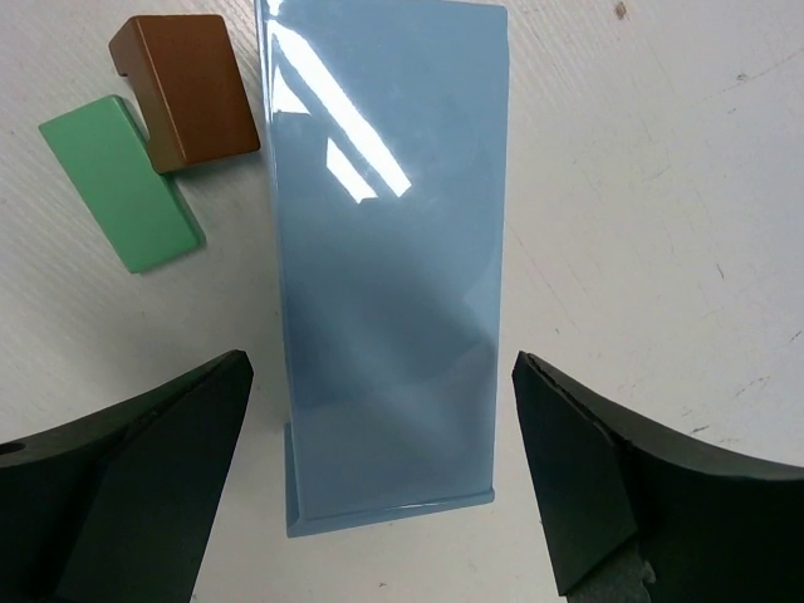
- How much is the width of the green block at 96,141?
(1) 0.058 m
(2) 0.123 m
(3) 0.259 m
(4) 0.028 m
- 4
- the depth at the green block at 96,141?
(1) 0.117 m
(2) 0.079 m
(3) 0.253 m
(4) 0.172 m
- 4
